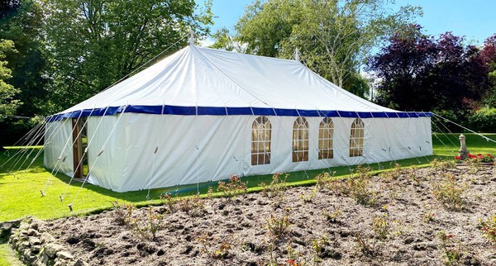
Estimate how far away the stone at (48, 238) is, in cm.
356.3
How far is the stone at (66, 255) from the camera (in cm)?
301.6
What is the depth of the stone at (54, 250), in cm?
315.4
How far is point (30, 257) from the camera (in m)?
3.32
